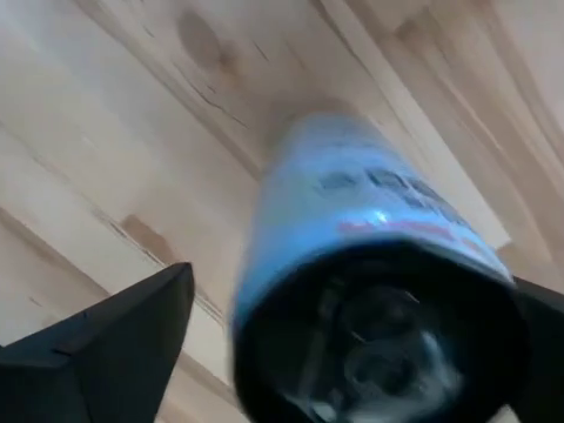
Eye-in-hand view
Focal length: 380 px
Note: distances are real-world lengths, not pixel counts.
The segment joining the spot at pixel x=145, y=107 and the spot at pixel x=123, y=146 has a length of 1 inch.
In this image, the depth of the spot at pixel x=123, y=146 is roughly 8 inches.
The spot at pixel x=227, y=146 lies at roughly 8 inches from the camera.
